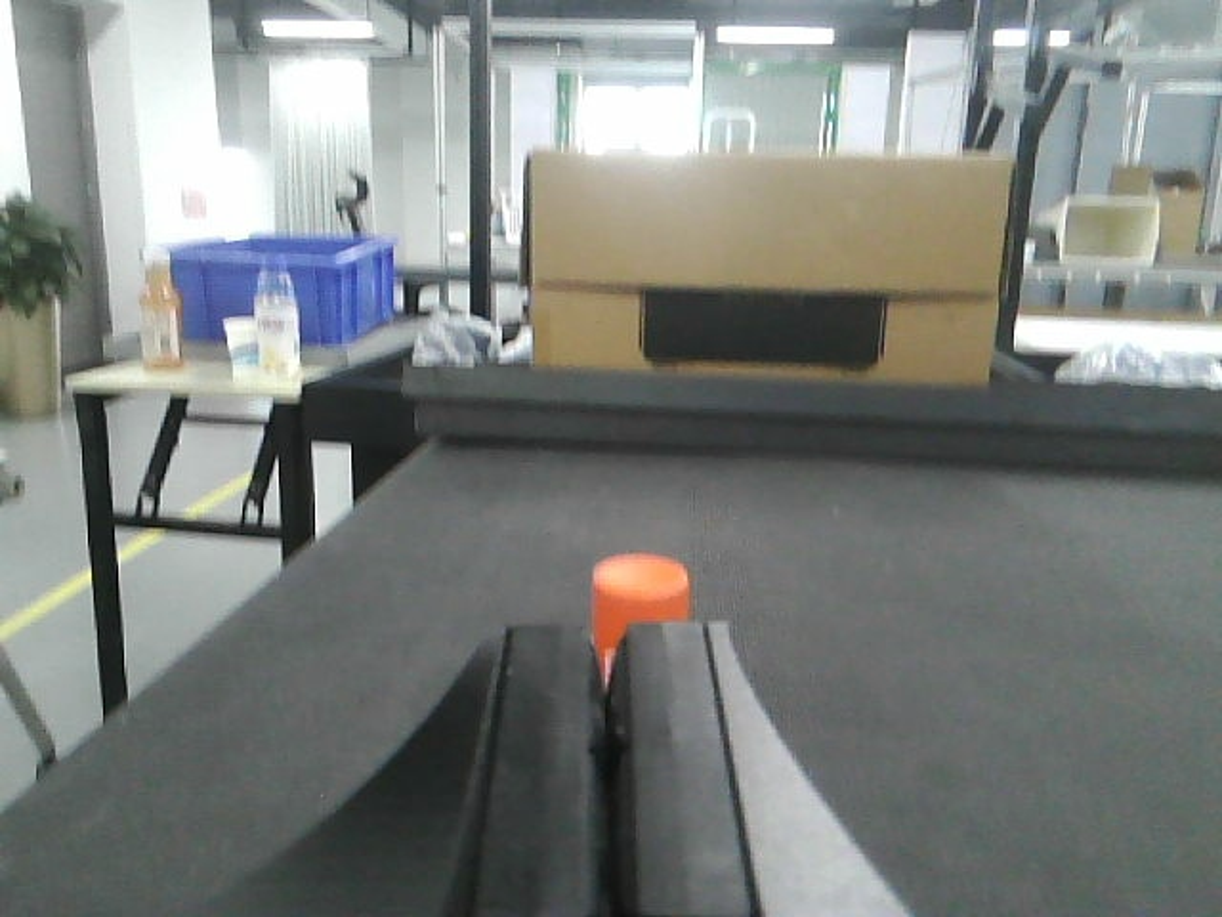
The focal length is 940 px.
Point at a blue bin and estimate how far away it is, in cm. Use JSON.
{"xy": [340, 276], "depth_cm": 155.1}
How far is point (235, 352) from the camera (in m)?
1.439
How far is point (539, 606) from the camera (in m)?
0.591
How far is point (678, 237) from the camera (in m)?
0.912
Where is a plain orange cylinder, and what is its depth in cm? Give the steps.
Location: (638, 587)
Endpoints: (592, 617), (690, 617)
Apparent size = 690 − 592 = 98 px
True size ≈ 4.7 cm
Distance = focal length × true size / apparent size = 940 × 4.7 / 98 = 45.1 cm
